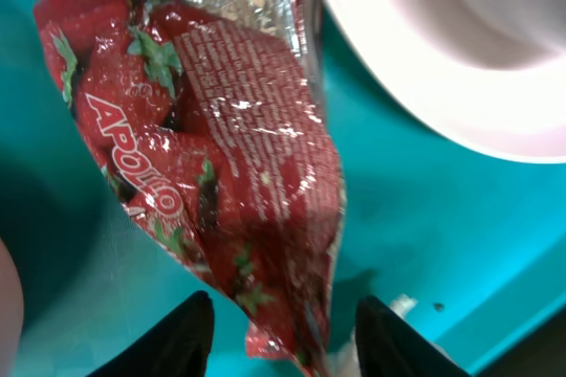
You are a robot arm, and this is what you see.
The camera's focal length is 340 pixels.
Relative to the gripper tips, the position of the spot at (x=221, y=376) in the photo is lower.
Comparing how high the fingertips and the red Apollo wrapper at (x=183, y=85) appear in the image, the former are lower.
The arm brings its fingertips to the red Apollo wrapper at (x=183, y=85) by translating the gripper 2.0 cm to the left, 6.1 cm up and 0.0 cm back.
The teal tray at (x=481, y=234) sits 9.3 cm from the gripper's fingertips.
